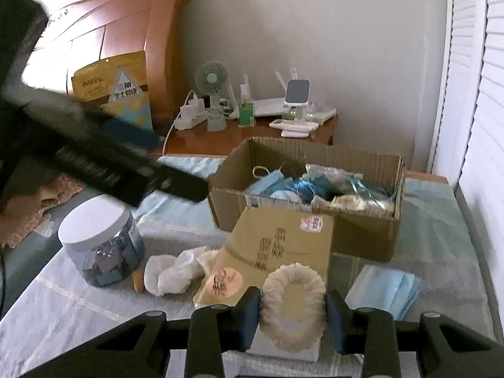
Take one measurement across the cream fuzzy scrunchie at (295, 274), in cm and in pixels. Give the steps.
True size ≈ 4.3 cm
Edge pixels: (290, 352), (295, 263)
Size in pixels = √((295 − 290)² + (352 − 263)²) = 89 px
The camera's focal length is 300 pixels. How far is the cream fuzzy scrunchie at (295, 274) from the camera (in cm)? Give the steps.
Distance from the camera = focal length × true size ÷ size in pixels = 300 × 4.3 ÷ 89 = 14.5 cm
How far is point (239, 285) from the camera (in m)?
0.225
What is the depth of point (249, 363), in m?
0.233
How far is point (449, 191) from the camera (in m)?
0.437
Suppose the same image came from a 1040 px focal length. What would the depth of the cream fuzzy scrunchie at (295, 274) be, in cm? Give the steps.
Distance from the camera = focal length × true size ÷ size in pixels = 1040 × 4.3 ÷ 89 = 50.2 cm
